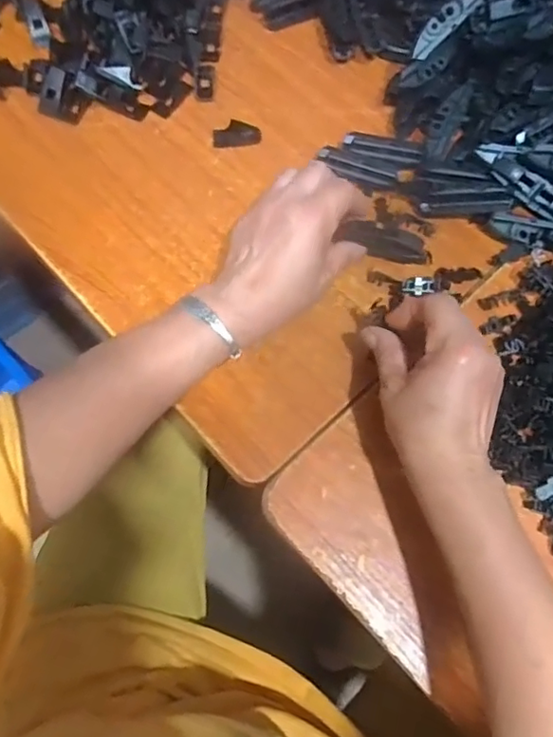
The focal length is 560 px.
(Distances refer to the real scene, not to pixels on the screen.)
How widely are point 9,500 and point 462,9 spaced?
49.9 cm

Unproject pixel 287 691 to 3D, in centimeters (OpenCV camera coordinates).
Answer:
(1.0, 28.0, 49.1)

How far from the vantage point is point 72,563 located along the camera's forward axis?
1.487 feet

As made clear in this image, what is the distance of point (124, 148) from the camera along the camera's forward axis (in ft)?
1.63

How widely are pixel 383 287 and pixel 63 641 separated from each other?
369 mm

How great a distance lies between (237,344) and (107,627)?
256 mm

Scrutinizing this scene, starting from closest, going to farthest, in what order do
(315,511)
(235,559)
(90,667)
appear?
(315,511) → (90,667) → (235,559)

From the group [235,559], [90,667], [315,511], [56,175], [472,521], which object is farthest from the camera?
[235,559]

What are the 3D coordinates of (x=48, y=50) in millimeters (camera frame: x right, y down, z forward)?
(-212, -295, 520)

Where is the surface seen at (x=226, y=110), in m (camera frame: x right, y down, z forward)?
(-0.046, -0.237, 0.516)

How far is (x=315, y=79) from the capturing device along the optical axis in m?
0.53

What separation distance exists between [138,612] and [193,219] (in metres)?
0.33

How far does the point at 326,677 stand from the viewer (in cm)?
85.7

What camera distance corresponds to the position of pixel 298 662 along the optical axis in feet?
2.89

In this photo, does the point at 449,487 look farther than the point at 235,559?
No

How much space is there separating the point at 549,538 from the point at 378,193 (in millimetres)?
301

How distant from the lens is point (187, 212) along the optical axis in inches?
18.61

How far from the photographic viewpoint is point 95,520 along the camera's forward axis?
46.8 centimetres

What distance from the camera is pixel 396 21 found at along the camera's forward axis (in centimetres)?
51.5

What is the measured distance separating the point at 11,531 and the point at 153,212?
280 millimetres

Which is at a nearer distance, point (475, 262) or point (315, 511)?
point (315, 511)

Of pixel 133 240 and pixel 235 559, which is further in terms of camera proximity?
pixel 235 559

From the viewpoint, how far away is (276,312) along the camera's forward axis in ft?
1.28
